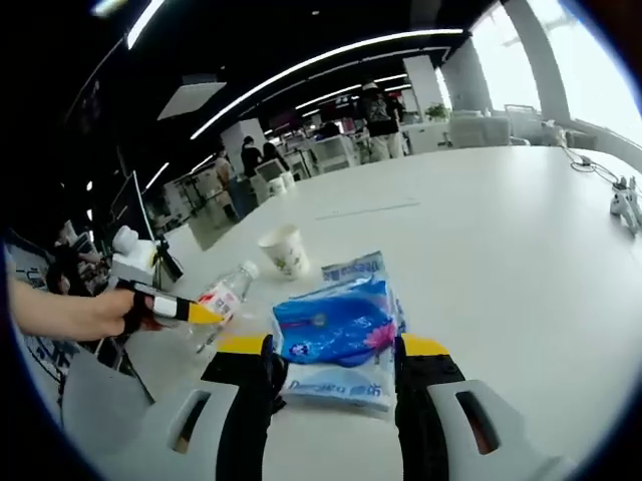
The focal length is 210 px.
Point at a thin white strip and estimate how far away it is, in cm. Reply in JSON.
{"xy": [304, 64], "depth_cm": 287.5}
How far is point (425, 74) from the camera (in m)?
3.609
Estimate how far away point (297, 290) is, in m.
0.342
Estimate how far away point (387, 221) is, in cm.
43.5
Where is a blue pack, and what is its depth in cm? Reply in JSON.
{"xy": [337, 325], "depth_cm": 22.1}
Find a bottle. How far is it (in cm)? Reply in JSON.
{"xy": [224, 296], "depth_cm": 27.1}
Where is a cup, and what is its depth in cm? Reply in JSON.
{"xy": [282, 245], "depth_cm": 32.8}
